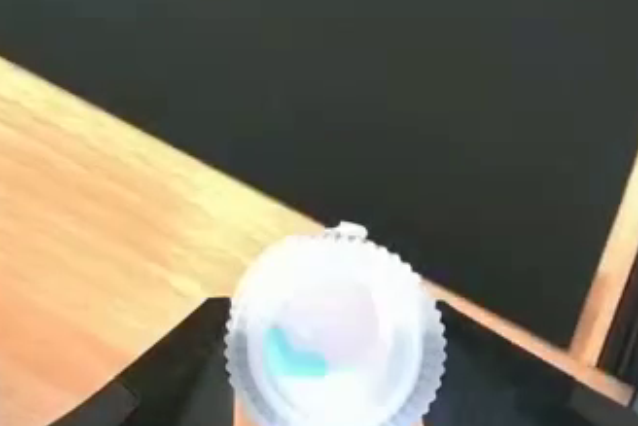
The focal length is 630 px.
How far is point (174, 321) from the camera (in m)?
0.165
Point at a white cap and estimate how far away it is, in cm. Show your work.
Location: (333, 321)
Endpoints: (256, 421), (409, 268)
Apparent size = √((409 − 256)² + (421 − 268)²) = 216 px
Real size ≈ 3.1 cm
Distance from the camera = focal length × real size ÷ apparent size = 630 × 3.1 ÷ 216 = 9.0 cm
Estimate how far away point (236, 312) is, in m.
0.092
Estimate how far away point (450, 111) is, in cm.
23.0
